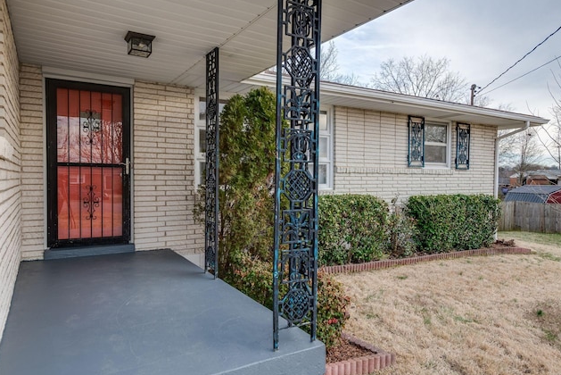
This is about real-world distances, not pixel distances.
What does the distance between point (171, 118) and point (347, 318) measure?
362cm

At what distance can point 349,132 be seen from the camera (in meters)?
7.21

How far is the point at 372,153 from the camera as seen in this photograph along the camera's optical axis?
756cm

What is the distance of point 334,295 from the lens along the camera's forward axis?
3.18m

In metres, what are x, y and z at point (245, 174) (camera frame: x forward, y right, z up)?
(4.61, -0.43, 0.16)

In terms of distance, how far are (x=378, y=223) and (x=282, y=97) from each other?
5.02 m

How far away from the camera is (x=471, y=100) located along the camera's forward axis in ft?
62.5

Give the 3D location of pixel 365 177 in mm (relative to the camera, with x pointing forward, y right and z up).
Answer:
(7495, 1689, 204)

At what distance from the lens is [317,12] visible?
2471 millimetres

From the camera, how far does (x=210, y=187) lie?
4.16 m

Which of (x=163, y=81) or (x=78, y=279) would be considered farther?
(x=163, y=81)

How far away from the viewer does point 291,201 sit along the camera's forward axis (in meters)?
2.39

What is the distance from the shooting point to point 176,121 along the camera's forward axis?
532 cm

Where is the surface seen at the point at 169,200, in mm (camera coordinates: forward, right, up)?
(5275, -1565, -182)

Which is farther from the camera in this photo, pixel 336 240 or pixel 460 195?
pixel 460 195

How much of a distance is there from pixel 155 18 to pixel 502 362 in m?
4.11

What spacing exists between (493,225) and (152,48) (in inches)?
329

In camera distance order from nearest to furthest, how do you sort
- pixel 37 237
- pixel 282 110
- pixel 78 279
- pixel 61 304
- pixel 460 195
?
pixel 282 110 < pixel 61 304 < pixel 78 279 < pixel 37 237 < pixel 460 195

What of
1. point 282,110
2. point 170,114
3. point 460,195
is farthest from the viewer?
point 460,195

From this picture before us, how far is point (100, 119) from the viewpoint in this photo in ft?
16.0

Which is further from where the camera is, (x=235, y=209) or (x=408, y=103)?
(x=408, y=103)

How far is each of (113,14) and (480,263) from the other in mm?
7185

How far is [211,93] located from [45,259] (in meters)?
2.83
